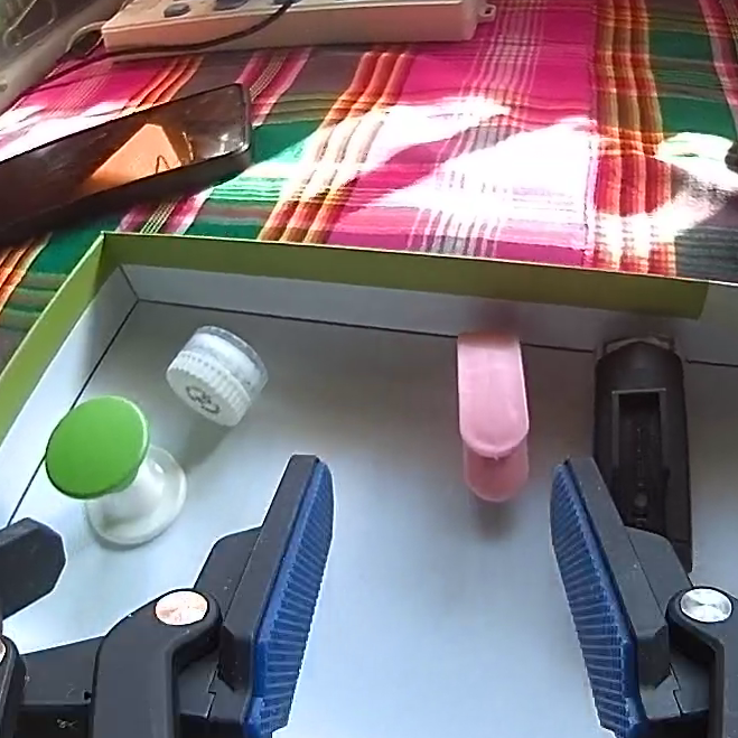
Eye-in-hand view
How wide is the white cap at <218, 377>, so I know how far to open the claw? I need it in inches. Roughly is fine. 1in
